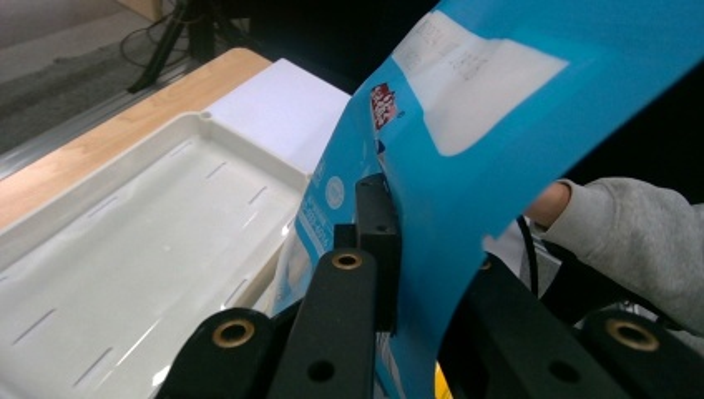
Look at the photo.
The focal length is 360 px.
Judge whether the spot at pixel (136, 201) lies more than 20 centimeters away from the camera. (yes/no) yes
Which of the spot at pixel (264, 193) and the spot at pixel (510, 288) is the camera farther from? the spot at pixel (264, 193)
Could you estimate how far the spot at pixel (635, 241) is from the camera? 40.6 centimeters
